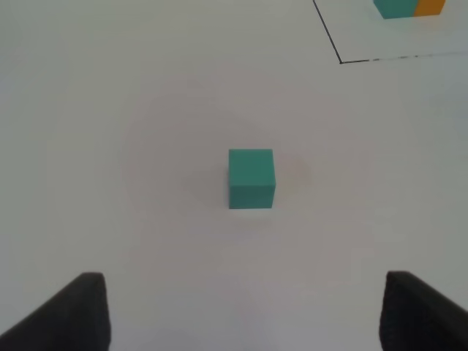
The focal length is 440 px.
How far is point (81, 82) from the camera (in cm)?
47.8
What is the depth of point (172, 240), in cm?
37.0
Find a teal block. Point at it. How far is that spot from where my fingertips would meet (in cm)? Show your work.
Where the fingertips would meet: pixel (250, 286), depth ≈ 12.4 cm
Teal block: pixel (251, 177), depth ≈ 35.9 cm
Forward = object depth − fingertip depth = 35.9 − 12.4 = 23.5 cm
Right of the fingertips ≈ 0.7 cm
Down from the fingertips ≈ -3.1 cm
Straight-line distance = √(forward² + right² + down²) = √(23.5² + 0.7² + (-3.1)²) = 23.7 cm
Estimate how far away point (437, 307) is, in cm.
10.2
